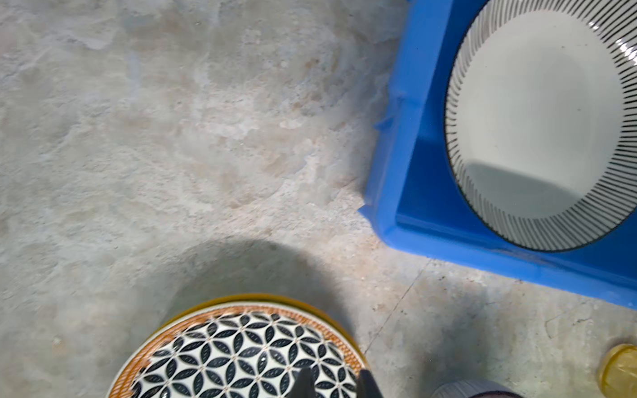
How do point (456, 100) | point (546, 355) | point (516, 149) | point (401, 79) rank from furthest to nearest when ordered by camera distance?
point (546, 355) → point (516, 149) → point (456, 100) → point (401, 79)

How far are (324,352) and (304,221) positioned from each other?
4.00 inches

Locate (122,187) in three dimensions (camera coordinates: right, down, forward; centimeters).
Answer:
(-15.3, -0.8, 24.6)

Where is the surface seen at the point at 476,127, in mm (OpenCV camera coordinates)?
(129, -55, 243)

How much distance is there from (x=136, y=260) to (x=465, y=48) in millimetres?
293

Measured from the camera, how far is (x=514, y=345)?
286 mm

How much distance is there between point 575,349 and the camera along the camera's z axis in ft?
0.961

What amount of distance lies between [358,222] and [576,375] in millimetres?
280

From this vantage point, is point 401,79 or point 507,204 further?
point 507,204

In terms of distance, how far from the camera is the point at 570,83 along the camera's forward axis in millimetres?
250

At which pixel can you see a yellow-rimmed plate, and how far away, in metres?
[260, 302], 0.215 metres

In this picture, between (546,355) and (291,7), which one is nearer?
(291,7)

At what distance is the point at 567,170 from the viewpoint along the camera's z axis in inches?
10.04

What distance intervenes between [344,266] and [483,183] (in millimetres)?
135

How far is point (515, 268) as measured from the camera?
0.173m

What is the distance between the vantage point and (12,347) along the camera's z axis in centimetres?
24.9

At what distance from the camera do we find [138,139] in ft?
0.802

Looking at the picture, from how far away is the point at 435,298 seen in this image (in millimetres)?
275
